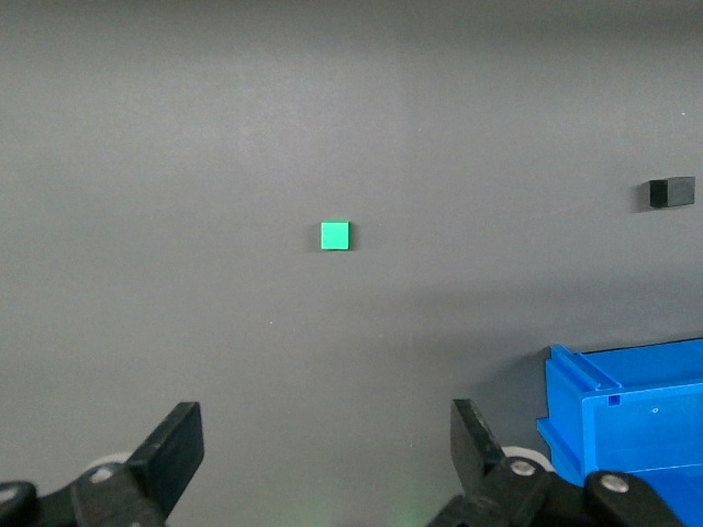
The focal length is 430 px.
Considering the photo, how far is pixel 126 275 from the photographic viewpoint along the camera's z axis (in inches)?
24.01

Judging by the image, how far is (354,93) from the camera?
1.823 feet

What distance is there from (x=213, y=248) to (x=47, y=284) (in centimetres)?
25.5

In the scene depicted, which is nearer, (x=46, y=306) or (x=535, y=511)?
(x=535, y=511)

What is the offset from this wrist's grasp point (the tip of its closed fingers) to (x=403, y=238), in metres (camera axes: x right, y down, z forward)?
(0.078, -0.103, 0.426)

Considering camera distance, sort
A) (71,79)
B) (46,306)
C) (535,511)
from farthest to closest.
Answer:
(46,306), (71,79), (535,511)

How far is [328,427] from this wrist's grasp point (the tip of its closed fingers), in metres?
0.52

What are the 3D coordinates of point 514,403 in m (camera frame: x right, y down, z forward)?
(0.238, 0.202, 0.633)

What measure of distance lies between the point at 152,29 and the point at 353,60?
0.26 metres

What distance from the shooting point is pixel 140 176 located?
583mm

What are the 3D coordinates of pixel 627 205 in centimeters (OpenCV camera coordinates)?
(37.1, -8.5, 57.5)

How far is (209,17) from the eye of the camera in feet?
1.78

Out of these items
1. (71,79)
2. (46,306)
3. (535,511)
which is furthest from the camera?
(46,306)

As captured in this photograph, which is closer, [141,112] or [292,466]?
[141,112]

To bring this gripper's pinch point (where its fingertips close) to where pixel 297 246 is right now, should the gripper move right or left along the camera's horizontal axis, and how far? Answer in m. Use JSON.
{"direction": "left", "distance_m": 0.071}

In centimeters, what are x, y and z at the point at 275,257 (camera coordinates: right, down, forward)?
(-11.2, -1.5, 60.1)

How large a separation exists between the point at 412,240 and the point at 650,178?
0.33 meters

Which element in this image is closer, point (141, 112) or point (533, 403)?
point (141, 112)

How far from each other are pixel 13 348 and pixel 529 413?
78.3cm

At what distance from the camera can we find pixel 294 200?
585mm

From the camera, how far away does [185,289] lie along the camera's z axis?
0.61 metres

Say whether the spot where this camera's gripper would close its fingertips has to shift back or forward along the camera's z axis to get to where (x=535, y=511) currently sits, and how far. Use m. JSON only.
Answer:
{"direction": "back", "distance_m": 0.071}

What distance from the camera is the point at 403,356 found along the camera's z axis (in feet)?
2.04

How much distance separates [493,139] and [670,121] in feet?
0.76

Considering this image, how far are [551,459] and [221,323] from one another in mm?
533

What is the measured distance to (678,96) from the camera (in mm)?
546

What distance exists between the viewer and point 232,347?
62.7 centimetres
